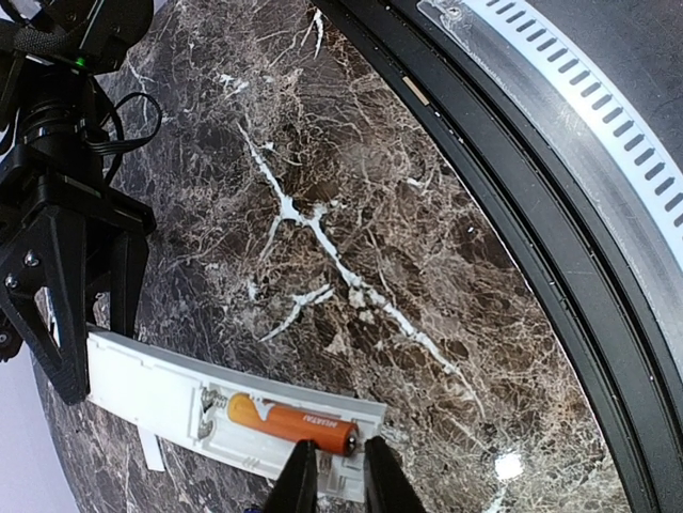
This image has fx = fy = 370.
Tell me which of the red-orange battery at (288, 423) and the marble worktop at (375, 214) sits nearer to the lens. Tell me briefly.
The red-orange battery sits closer.
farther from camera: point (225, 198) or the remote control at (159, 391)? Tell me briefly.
It would be point (225, 198).
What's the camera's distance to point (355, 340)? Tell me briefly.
About 234 millimetres from the camera.
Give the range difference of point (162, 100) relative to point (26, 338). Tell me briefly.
234 millimetres.
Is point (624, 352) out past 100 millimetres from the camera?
Yes
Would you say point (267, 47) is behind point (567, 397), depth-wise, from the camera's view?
Yes
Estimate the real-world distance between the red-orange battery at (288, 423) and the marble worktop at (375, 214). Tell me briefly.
Approximately 163 millimetres.
